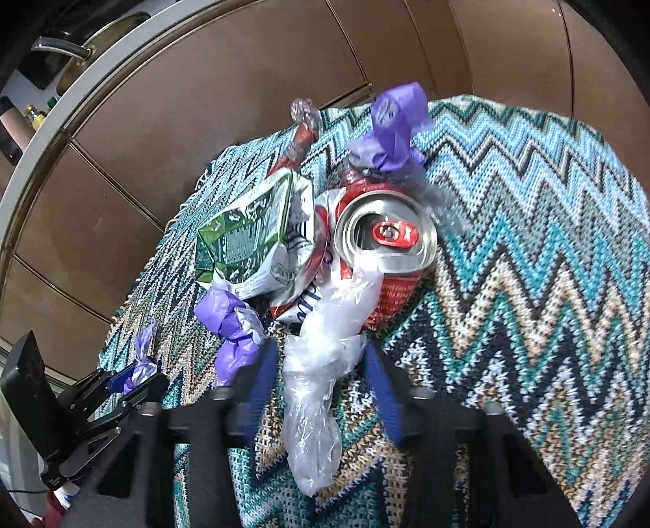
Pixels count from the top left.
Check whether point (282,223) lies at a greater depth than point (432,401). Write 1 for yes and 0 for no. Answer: 1
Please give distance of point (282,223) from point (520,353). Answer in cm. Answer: around 13.7 cm
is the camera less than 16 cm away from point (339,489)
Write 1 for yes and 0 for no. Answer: 1
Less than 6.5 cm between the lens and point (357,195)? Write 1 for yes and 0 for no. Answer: 0
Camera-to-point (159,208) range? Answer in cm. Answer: around 38.1 cm
